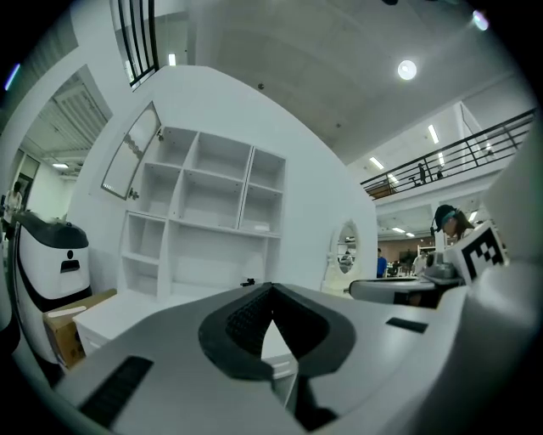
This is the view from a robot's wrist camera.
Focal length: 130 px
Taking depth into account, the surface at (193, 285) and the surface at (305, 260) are 39.3 in apart.
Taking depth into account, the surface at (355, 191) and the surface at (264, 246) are 64.9 in apart.
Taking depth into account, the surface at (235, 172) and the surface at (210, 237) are 23.2 in apart.
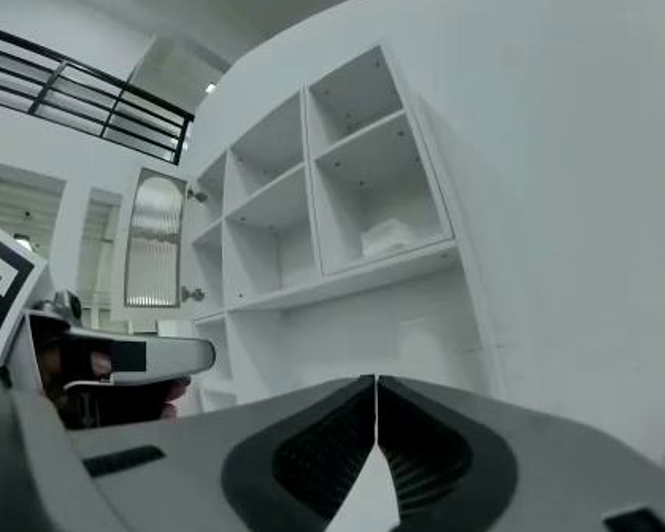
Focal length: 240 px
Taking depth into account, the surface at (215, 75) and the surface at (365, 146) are 173.4 in apart.
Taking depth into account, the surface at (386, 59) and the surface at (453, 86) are 11.6 in apart.
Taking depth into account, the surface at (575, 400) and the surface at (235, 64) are 132.6 in apart.
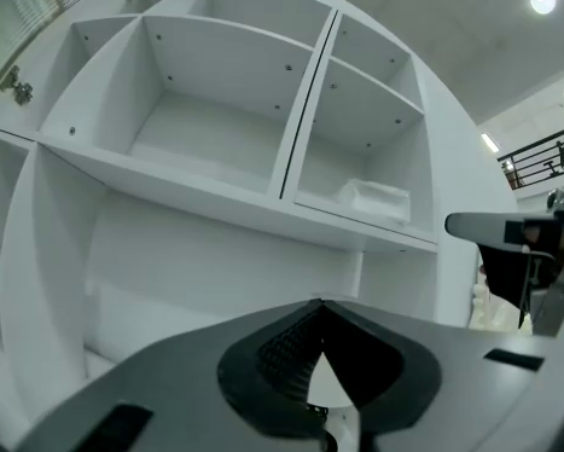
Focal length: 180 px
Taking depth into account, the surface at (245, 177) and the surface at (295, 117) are 10.4 in apart.
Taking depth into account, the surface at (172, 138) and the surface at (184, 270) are 13.4 in apart.
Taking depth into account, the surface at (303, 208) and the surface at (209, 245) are 12.2 in apart.
